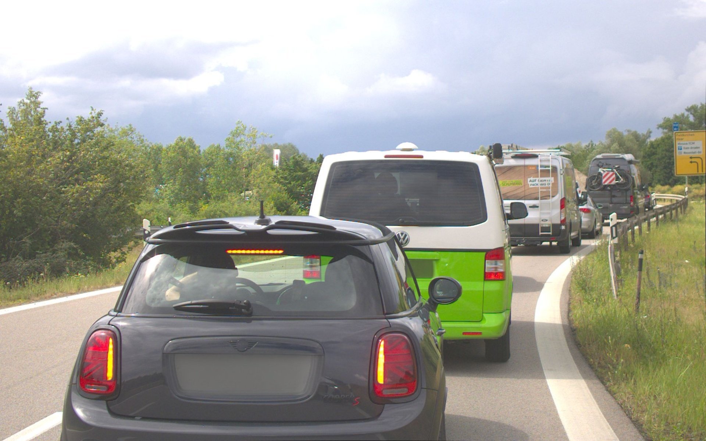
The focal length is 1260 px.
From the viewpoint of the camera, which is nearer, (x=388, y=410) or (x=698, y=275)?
(x=388, y=410)

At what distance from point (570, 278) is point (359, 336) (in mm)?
18101

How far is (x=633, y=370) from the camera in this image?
1057cm

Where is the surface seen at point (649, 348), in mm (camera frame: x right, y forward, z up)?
(2929, 12345, -1286)

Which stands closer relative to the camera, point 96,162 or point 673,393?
point 673,393

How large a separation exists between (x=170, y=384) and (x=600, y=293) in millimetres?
13891

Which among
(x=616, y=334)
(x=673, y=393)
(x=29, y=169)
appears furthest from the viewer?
(x=29, y=169)

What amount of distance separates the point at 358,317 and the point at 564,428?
349 centimetres

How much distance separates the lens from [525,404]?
31.3 feet

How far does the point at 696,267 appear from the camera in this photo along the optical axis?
81.2ft

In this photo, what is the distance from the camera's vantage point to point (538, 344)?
42.9 feet

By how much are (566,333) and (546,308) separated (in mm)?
2905

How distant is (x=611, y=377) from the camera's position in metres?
11.0

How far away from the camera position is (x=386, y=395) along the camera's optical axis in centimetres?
536

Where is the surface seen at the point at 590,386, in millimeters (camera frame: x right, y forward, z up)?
(1956, 10263, -1381)

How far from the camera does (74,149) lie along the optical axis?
32.6 metres

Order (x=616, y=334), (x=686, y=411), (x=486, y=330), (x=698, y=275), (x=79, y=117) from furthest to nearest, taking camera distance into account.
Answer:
(x=79, y=117), (x=698, y=275), (x=616, y=334), (x=486, y=330), (x=686, y=411)

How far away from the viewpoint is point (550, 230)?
1191 inches

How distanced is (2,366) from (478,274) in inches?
171

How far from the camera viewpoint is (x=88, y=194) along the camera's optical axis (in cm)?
3035

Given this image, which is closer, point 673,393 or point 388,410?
point 388,410

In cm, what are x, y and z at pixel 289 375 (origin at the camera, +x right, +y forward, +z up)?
(-26, 531, -67)

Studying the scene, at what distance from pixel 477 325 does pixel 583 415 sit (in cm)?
198
